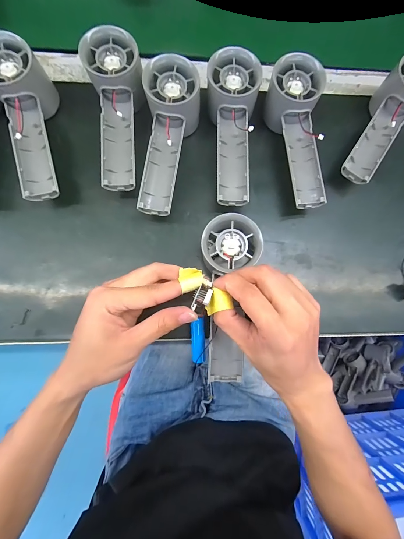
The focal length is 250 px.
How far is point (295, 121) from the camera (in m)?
0.257
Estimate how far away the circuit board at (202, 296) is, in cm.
21.8
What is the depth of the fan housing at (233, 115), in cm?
28.0
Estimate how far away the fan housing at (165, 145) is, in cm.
27.5
